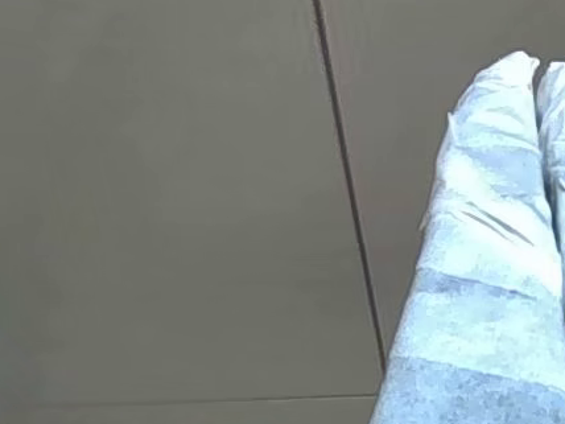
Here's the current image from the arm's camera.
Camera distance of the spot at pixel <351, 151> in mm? 741 mm
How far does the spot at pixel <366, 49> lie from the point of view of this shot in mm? 656 mm
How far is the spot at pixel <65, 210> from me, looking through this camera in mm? 840 mm
